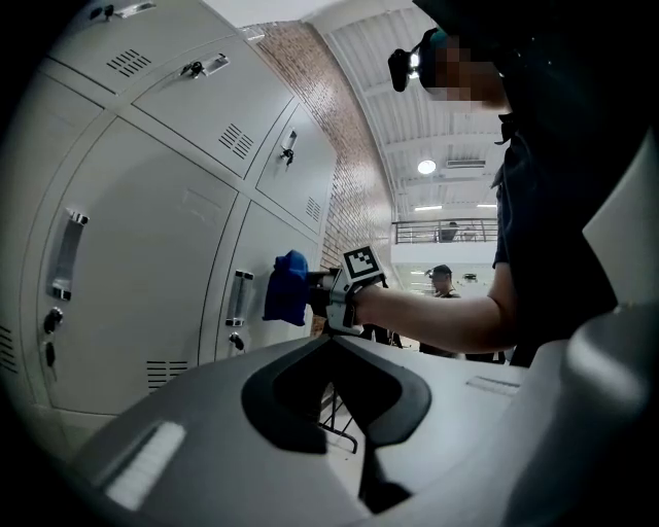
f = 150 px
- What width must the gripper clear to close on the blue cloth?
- 7.7 centimetres
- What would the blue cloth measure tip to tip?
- 14.4 centimetres
